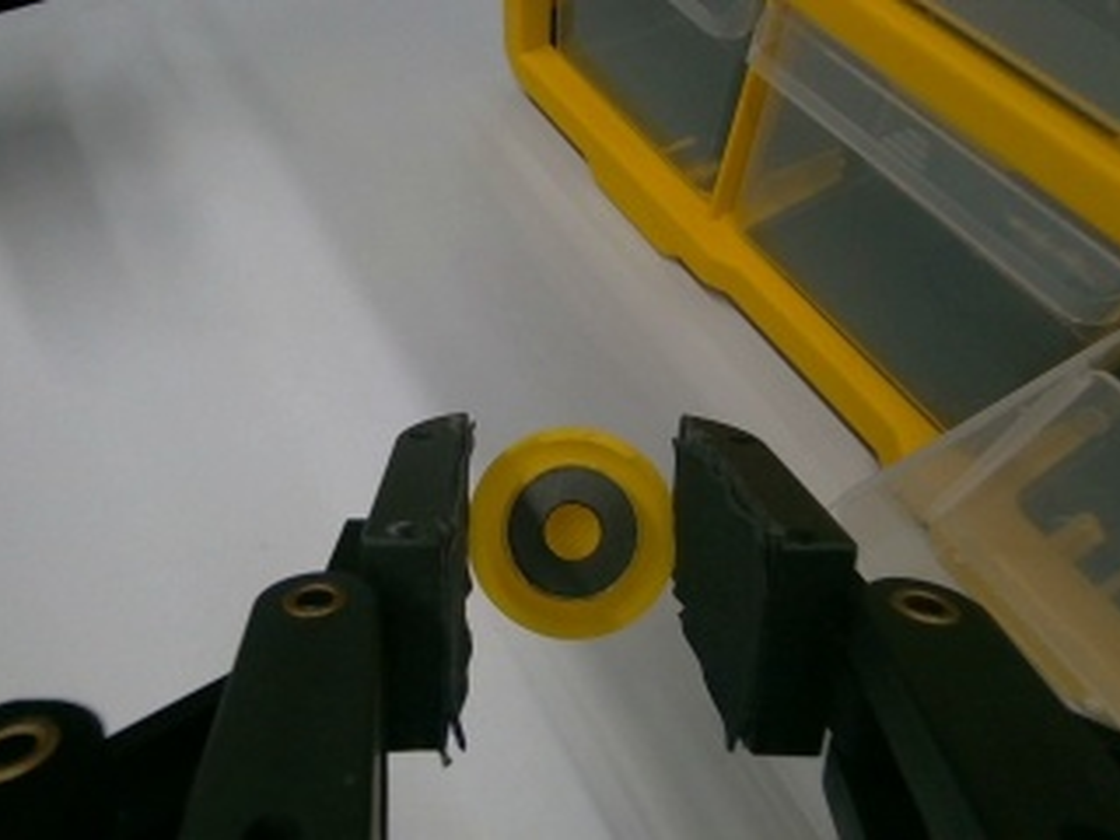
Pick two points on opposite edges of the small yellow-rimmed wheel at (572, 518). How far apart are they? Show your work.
Physical span ≈ 2.4 cm
Opposite edges: (572, 428), (572, 638)
Apparent span = 638 − 428 = 210 px
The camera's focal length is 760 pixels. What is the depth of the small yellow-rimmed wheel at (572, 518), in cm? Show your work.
Depth = focal length × physical span ÷ apparent span = 760 × 2.4 ÷ 210 = 8.7 cm
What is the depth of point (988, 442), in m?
0.154
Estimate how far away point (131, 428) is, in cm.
26.6
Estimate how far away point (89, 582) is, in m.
0.237
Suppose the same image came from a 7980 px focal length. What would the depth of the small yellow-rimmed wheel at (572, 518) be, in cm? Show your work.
Depth = focal length × physical span ÷ apparent span = 7980 × 2.4 ÷ 210 = 91.2 cm
